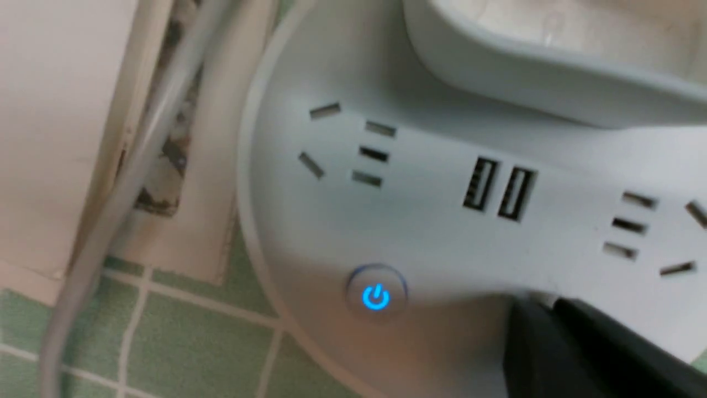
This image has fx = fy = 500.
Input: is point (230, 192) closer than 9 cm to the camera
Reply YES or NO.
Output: NO
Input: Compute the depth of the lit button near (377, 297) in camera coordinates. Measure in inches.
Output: about 5.0 in
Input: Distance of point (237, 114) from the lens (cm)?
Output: about 14.9 cm
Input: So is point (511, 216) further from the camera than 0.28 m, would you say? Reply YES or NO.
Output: NO
